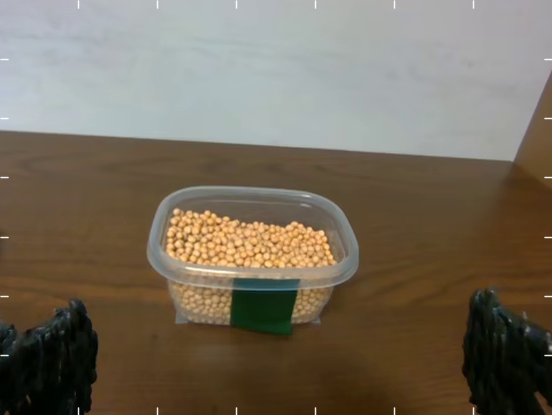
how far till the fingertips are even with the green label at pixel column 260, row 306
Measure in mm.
148 mm
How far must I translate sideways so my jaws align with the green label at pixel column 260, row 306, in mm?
9 mm to the left
